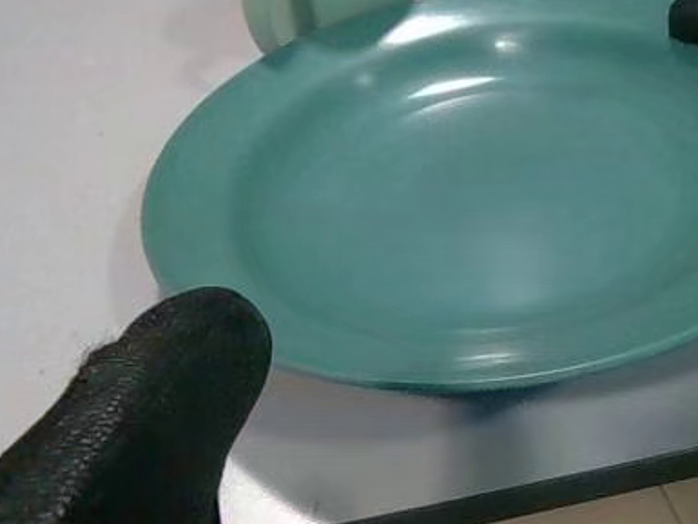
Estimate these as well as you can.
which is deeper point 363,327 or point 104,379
Looks like point 363,327.
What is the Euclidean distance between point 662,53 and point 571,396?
The distance is about 15.7 centimetres.
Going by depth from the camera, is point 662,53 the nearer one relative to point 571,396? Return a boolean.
false
